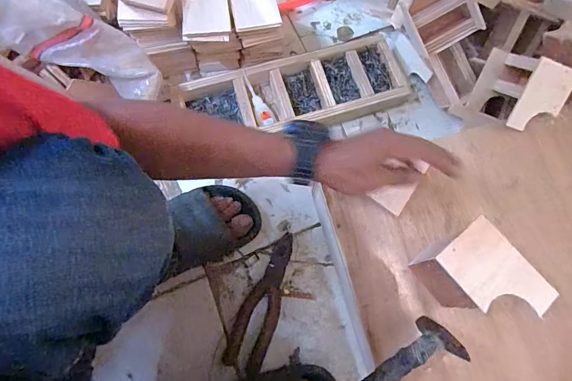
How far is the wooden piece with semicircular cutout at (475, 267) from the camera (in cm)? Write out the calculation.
Opposite edges: (461, 232), (542, 317)
Actual size ≈ 13.1 cm
Size in the image = √((542 − 461)² + (317 − 232)²) = 117 px
Focal length ≈ 380 px
Depth = focal length × actual size / size in the image = 380 × 13.1 / 117 = 42.5 cm
